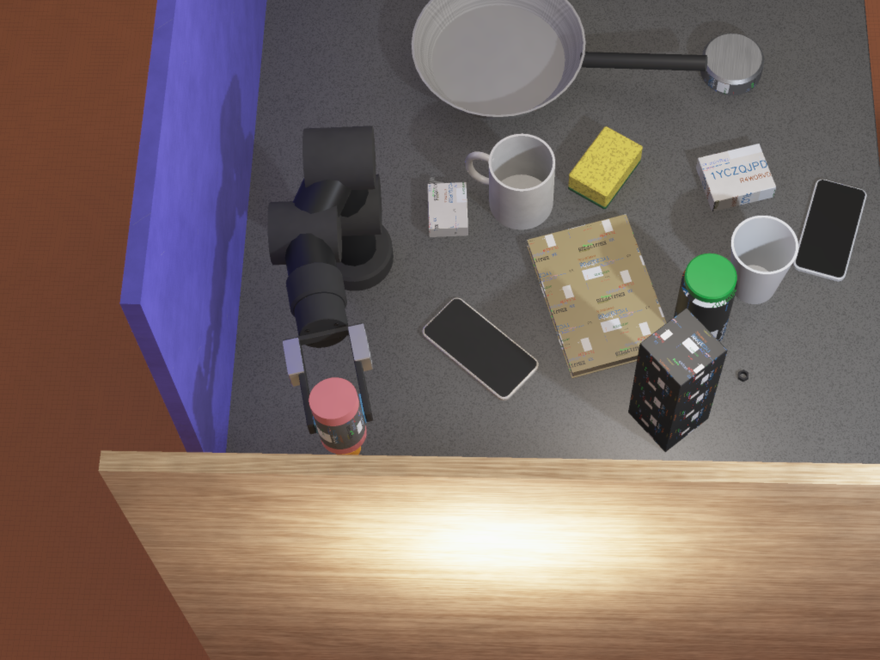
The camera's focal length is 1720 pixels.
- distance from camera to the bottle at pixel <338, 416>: 6 feet
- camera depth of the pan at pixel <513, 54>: 8 feet
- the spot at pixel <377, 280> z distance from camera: 7 feet
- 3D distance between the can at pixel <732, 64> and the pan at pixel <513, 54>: 1 foot
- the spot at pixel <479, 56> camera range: 8 feet
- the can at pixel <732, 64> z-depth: 8 feet
